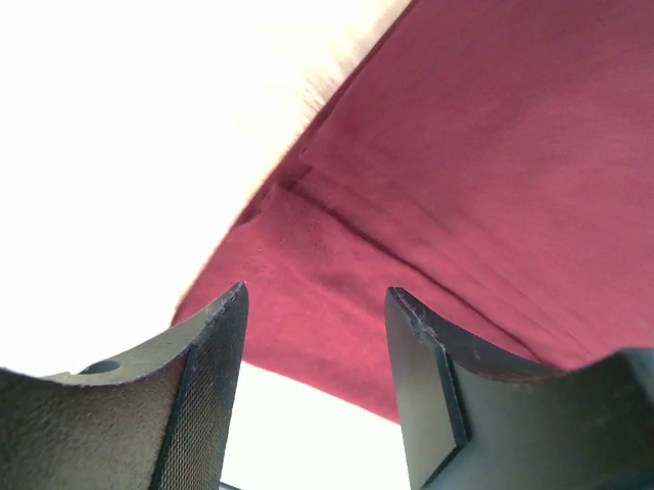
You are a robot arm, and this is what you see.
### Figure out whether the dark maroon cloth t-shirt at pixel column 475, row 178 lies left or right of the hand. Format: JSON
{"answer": "right"}

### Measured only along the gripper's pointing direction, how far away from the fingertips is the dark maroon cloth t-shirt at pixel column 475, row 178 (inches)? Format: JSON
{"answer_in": 1.5}

